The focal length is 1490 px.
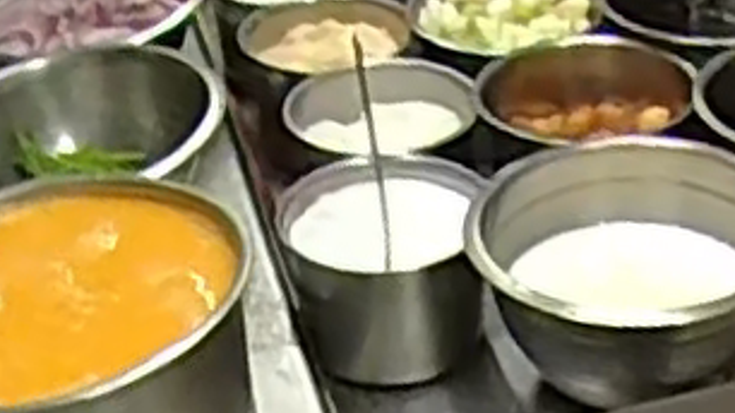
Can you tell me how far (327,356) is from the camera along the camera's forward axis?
830 mm

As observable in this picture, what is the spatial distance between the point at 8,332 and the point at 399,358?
0.247 metres

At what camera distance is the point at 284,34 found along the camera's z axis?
1.059 metres

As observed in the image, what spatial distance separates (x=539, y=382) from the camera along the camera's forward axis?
0.811 meters

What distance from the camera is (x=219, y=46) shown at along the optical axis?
1.128 m

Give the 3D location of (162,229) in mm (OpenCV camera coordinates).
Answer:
(-94, 10, 692)

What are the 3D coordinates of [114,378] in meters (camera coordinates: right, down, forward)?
(-0.102, 0.069, 0.608)

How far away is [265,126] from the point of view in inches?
42.30

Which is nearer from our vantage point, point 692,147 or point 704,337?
point 704,337

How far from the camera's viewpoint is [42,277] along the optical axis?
2.208ft

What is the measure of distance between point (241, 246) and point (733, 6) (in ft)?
1.684

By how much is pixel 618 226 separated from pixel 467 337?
108 mm

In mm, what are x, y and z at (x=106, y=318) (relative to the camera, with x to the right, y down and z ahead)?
(-112, 48, 652)

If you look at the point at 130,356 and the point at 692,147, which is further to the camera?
the point at 692,147

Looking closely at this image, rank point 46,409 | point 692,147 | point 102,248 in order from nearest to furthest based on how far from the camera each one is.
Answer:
1. point 46,409
2. point 102,248
3. point 692,147

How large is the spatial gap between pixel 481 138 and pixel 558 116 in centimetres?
10.1

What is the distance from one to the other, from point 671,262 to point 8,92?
0.400 m

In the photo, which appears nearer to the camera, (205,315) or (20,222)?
(205,315)

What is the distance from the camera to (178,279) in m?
0.660

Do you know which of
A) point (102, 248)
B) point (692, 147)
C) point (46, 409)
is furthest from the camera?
point (692, 147)

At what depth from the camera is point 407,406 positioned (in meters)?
0.814

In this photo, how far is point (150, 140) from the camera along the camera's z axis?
0.896 meters

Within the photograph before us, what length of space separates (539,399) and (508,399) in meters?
0.022
